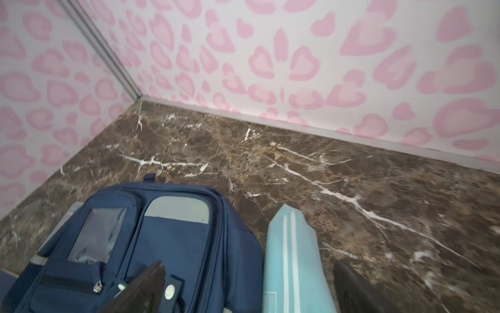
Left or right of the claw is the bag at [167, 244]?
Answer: left
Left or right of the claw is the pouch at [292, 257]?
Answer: right
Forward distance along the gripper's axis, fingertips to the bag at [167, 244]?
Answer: 11 cm
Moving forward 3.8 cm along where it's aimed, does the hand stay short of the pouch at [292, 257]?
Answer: yep
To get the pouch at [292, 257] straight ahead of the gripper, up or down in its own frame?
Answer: down
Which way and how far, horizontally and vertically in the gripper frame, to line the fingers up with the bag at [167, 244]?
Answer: left by 12 cm and down by 13 cm
